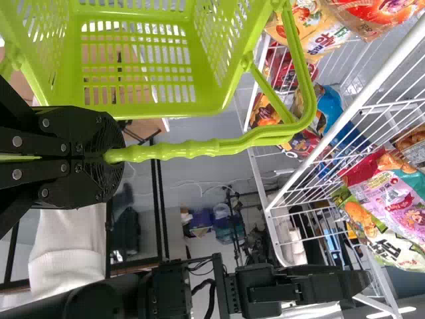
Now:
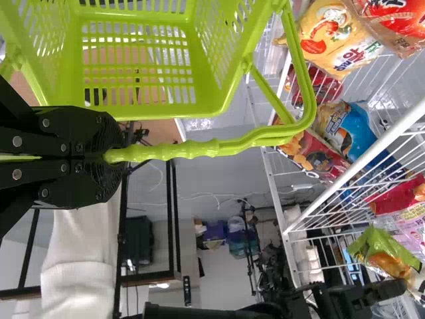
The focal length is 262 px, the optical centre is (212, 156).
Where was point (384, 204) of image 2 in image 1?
[354, 176]
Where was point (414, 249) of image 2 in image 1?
[380, 214]
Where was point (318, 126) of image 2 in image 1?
[296, 108]
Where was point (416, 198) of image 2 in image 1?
[379, 168]
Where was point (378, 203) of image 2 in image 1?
[349, 176]
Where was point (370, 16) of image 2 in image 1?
[337, 3]
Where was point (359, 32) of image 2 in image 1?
[328, 18]
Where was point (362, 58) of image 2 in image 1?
[333, 42]
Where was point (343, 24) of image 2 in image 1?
[314, 11]
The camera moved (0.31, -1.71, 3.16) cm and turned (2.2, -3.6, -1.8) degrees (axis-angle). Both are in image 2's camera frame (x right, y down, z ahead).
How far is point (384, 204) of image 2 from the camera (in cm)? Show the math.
Same point in image 1: (354, 176)
Lens distortion: small
With the camera's turn undone = (354, 176) rotated by (-2.2, 3.6, 1.8) degrees = (376, 192)
Shift in y = 192 - 204 = -12 px
Pixels from centre = 192 - 156 = 36 px
Depth = (focal length * move down - pixels from centre * move ahead) / shift = (262 * (-1.71) - 36 * 3.16) / (-12) = (-448.02 - 113.76) / (-12) = -561.78 / (-12) = 46.8 cm
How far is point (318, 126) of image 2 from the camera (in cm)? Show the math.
Same point in image 1: (296, 108)
Lens distortion: small
With the camera's turn undone = (296, 108) rotated by (-2.2, 3.6, 1.8) degrees = (315, 120)
Shift in y = 120 - 126 = -6 px, too small to triangulate
Depth ~ 66.6 cm
